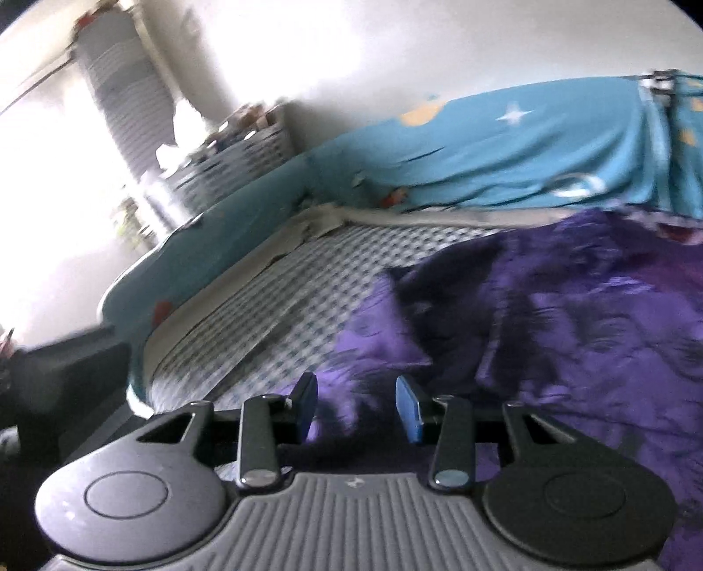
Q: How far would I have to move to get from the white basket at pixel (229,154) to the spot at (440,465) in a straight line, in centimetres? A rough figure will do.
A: Straight line: 83 centimetres.
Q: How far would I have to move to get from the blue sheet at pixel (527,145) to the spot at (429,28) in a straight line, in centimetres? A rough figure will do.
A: Straight line: 28 centimetres.
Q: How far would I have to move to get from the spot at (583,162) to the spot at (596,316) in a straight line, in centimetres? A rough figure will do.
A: Straight line: 21 centimetres.
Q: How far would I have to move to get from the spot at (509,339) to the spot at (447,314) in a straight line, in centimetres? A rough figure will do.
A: Straight line: 7 centimetres.
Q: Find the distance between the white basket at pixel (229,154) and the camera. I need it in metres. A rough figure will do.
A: 0.71 metres, roughly.
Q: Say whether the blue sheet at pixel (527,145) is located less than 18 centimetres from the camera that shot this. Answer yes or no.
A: no
